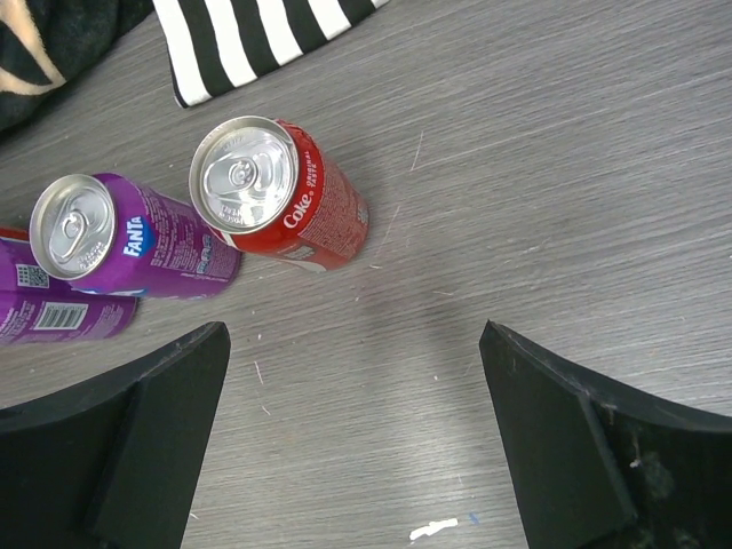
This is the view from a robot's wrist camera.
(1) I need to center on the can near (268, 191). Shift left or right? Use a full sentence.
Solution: To reach the can near (268, 191), the hand has to go left.
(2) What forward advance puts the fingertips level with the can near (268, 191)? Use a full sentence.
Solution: The gripper's remaining advance to be level with the can near (268, 191) is 0.074 m.
